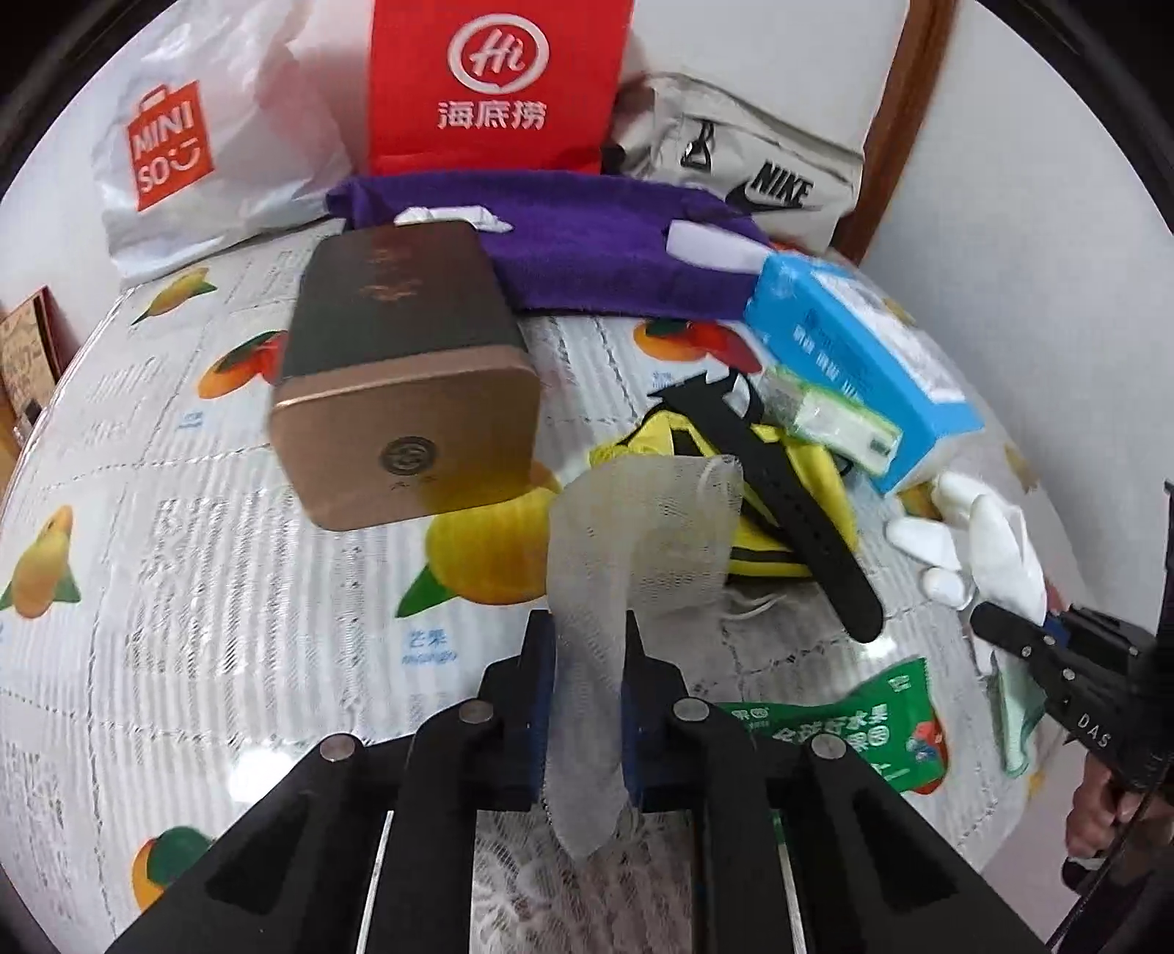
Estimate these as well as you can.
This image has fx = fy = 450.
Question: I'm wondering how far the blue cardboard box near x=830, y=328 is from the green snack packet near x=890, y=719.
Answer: roughly 19.9 centimeters

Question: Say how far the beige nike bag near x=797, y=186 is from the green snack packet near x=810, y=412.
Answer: roughly 42.6 centimeters

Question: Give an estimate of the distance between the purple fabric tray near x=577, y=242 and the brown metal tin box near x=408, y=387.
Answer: roughly 25.7 centimeters

